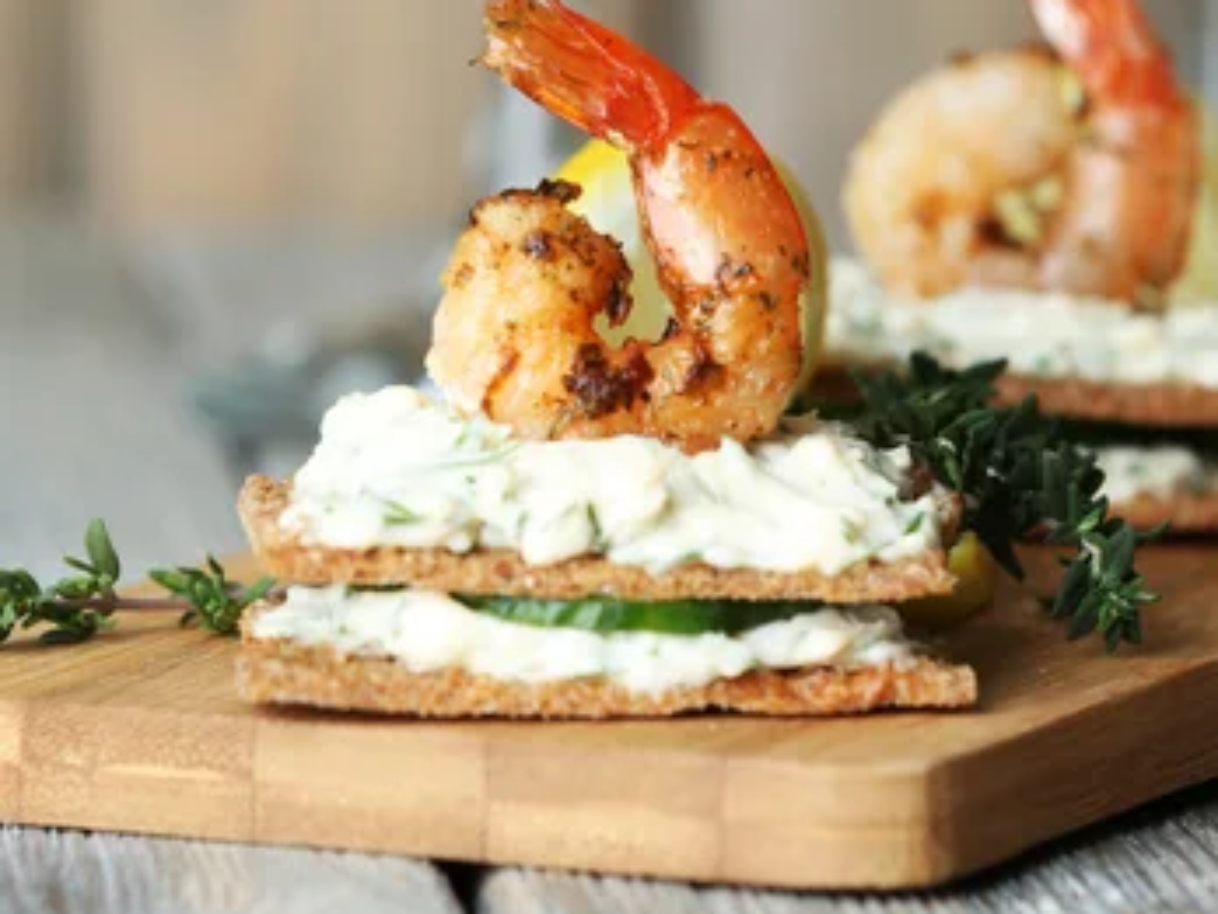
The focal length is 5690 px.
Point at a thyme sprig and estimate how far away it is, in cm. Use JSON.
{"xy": [1016, 485], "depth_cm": 51.1}
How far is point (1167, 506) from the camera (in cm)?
55.4
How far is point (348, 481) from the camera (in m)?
0.48
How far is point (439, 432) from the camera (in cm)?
48.3
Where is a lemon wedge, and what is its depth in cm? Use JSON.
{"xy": [649, 295], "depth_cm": 54.1}
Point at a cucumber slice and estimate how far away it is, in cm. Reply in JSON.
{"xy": [635, 614], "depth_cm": 47.1}
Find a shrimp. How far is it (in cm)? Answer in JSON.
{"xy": [586, 271], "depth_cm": 48.6}
